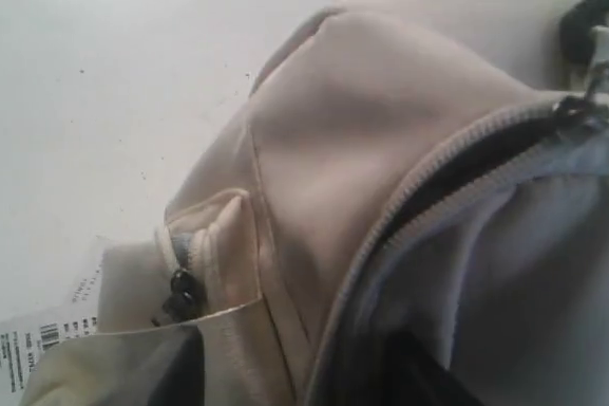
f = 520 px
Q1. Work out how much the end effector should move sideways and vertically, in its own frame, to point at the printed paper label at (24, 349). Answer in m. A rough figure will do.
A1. Left: 0.14 m; down: 0.08 m

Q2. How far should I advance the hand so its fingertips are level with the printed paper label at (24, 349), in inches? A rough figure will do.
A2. About 5 in

